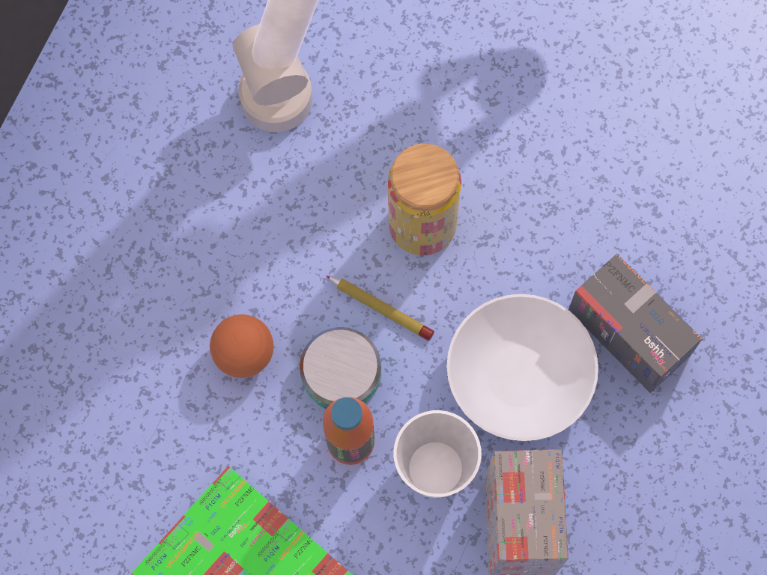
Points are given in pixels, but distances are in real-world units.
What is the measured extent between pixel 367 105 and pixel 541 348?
33.7 cm

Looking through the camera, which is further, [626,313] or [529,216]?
[529,216]

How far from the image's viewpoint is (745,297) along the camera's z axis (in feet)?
5.656

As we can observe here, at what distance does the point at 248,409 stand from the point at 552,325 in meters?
0.333

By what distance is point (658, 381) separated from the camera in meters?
1.643

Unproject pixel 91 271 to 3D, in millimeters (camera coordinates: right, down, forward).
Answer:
(-316, -17, 1739)

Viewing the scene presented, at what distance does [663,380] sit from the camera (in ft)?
5.537

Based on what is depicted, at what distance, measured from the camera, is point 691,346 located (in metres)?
1.634

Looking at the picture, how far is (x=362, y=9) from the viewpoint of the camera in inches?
71.89

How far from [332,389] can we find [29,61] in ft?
1.681

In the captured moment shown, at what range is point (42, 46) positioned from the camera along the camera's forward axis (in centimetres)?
181.1

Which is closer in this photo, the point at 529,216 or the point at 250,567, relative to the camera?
the point at 250,567

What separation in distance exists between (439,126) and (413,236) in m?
0.168

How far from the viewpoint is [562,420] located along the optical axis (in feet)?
5.430

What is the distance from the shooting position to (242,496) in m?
1.652

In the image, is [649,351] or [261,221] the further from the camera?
[261,221]

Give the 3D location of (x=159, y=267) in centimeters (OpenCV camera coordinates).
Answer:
(-24.3, -2.2, 173.9)
